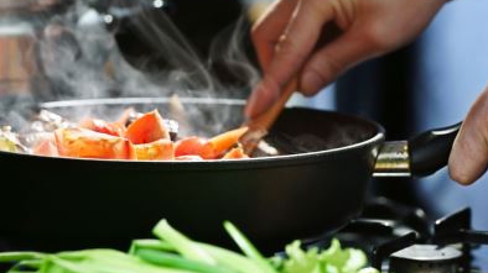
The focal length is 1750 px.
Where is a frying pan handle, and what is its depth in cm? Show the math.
Position in the image: (431, 150)
Edges: (410, 172), (458, 122)
Size in the image = sqrt((458 - 410)^2 + (172 - 122)^2) = 69 px
Physical size: about 4.8 cm
Distance from the camera = focal length * physical size / size in the image = 1750 * 4.8 / 69 = 121.7 cm
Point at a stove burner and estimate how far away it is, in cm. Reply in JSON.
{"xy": [447, 256], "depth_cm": 121.8}
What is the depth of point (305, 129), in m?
1.36
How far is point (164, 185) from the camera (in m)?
1.08
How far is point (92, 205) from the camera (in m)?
1.09
